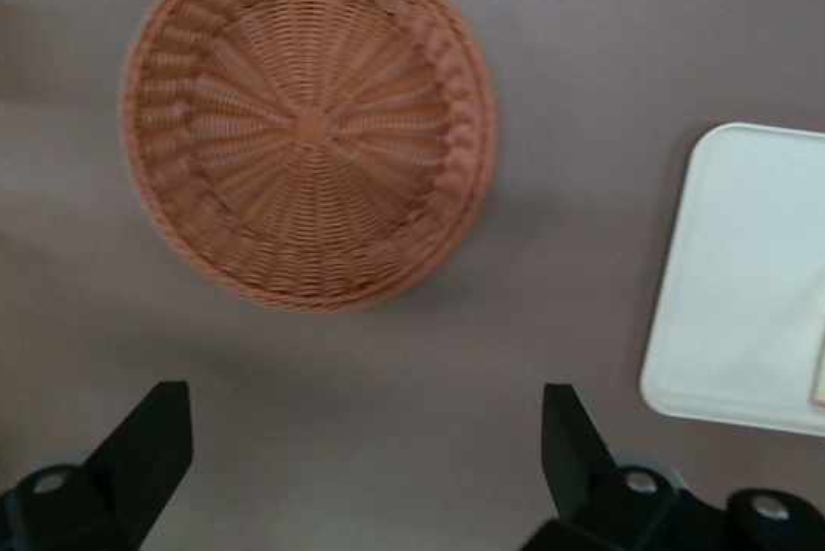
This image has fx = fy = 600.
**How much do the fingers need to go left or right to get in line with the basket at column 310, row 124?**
The off-center distance of the basket from the gripper centerline is 0.07 metres left.

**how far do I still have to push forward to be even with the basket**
Counting only the direction the gripper points, the basket is ahead of the jaw tips by 0.35 metres.

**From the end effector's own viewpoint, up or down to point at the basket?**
For the jaws to point directly at the basket, the camera frame direction is up.

